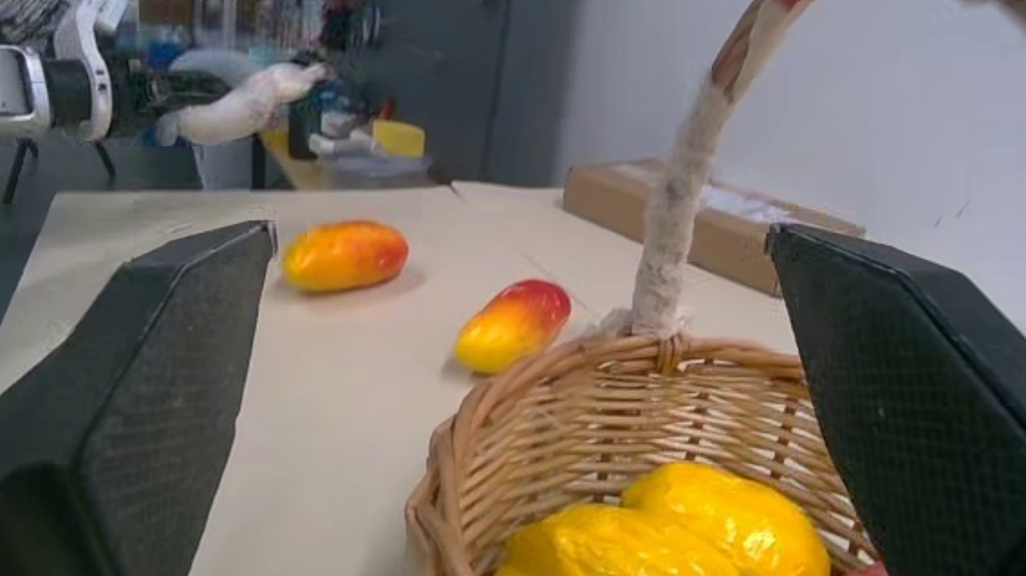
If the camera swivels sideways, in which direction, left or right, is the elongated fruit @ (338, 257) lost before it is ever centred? Right.
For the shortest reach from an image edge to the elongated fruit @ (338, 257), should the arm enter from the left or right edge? Left.
